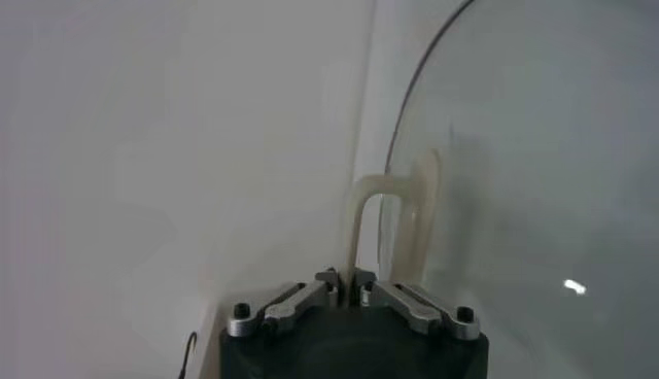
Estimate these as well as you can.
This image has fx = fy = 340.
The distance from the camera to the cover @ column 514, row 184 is 0.153 meters.
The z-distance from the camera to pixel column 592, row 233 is 0.115 meters.
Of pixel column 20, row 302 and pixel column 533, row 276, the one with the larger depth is pixel column 20, row 302.
